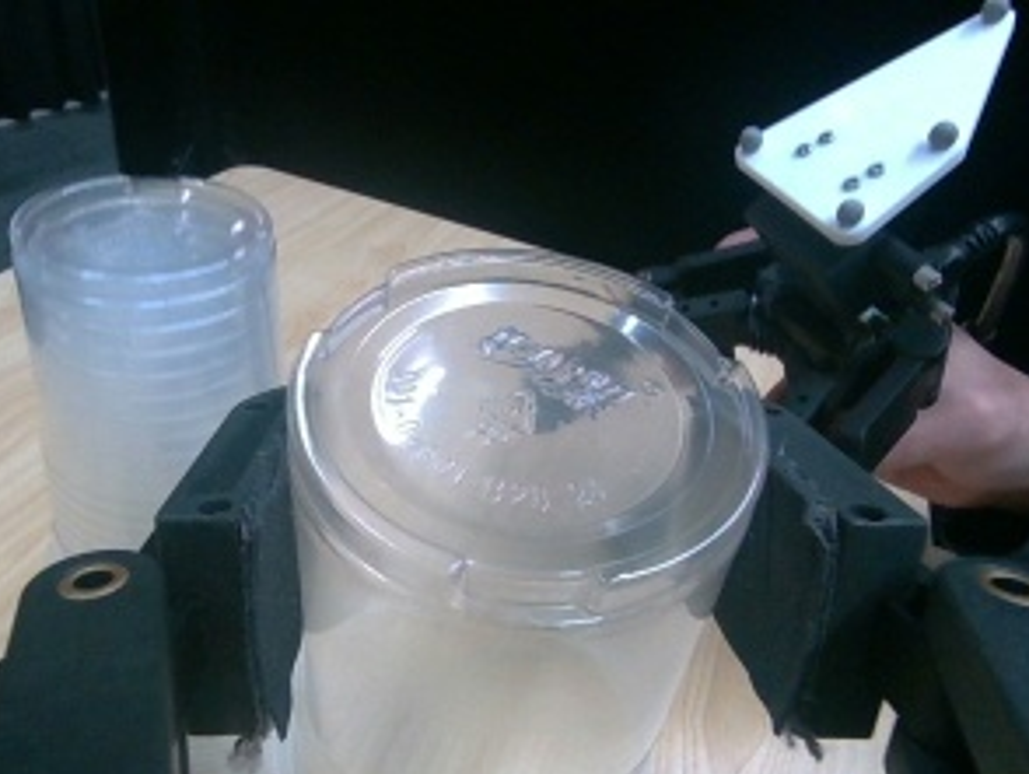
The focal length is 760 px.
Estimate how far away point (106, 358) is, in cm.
14.5
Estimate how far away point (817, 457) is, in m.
0.087
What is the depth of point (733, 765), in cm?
27.0
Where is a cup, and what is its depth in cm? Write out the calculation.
Location: (530, 446)
Endpoints: (298, 541), (728, 553)
Size in the image = √((728 − 298)² + (553 − 541)²) = 430 px
Actual size ≈ 4.7 cm
Distance from the camera = focal length × actual size ÷ size in the image = 760 × 4.7 ÷ 430 = 8.3 cm
